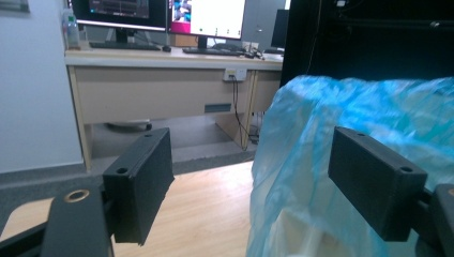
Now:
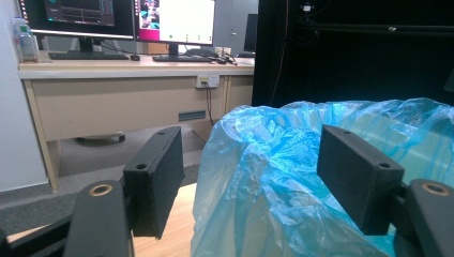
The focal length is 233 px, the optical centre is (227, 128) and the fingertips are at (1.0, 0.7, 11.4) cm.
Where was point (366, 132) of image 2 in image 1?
[416, 110]
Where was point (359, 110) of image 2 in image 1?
[411, 88]
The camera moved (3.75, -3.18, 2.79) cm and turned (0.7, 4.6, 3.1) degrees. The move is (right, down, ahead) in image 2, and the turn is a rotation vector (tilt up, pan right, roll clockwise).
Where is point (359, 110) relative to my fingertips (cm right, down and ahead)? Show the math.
Same point in image 1: (411, 88)
Lens distortion: small
With the camera's turn undone = (411, 88) rotated by (-0.7, -4.6, -3.1) degrees = (380, 84)
Parallax in y = 84 - 110 = -26 px
Pixels from centre = 84 - 128 = -44 px
Depth = (focal length · move down - pixels from centre · move ahead) / parallax = (233 · (-3.18) - (-44) · 2.79) / (-26) = (-740.94 - (-122.76)) / (-26) = -618.18 / (-26) = 23.8 cm
Right of the camera = (x - centre x) · depth / focal length = (359 - 227) · 23.8 / 233 = 13.5 cm
Down from the camera = (y - centre y) · depth / focal length = (110 - 128) · 23.8 / 233 = -1.8 cm
From the fingertips = (right, down, depth) - fingertips = (13.5, -1.8, 23.8) - (1.0, 0.7, 11.4) = (12.5, -2.5, 12.4) cm
Between the fingers? no
